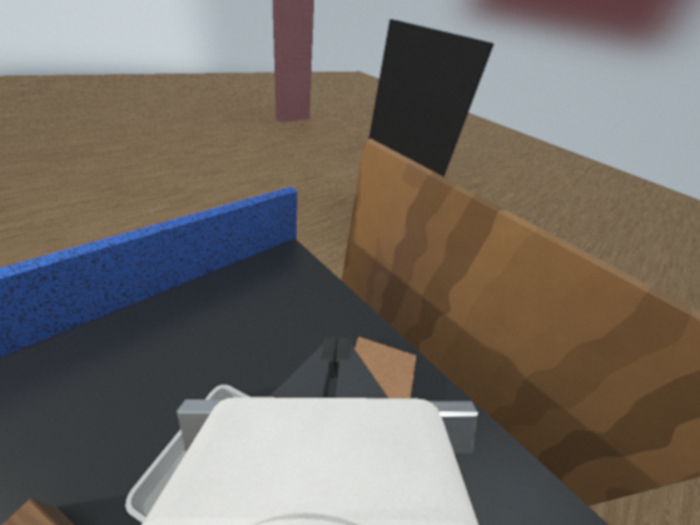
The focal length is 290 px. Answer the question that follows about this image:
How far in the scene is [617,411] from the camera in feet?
1.469

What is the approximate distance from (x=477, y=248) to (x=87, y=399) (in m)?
0.593

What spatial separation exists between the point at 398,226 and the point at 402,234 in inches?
0.82

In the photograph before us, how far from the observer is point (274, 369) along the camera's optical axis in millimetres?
414

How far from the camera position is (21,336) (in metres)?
0.393

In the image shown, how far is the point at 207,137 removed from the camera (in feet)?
7.774

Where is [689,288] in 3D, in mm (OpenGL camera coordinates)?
(2067, -158, -1741)

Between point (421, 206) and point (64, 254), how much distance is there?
0.546 m

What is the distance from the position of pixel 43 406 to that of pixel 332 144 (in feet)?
8.466

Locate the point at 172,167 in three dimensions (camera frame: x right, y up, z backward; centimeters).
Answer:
(-117.3, 63.3, -195.9)

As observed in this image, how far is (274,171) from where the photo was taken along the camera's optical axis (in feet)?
6.930

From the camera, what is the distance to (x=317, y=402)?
91 mm

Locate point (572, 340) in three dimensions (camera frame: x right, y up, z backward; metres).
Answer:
(0.352, -0.121, -0.456)

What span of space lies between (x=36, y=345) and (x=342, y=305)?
0.416 metres

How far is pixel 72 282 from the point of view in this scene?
0.395 metres

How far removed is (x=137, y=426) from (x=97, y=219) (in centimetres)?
158.9

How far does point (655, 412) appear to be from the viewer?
41.0cm

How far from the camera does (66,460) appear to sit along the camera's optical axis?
0.315m
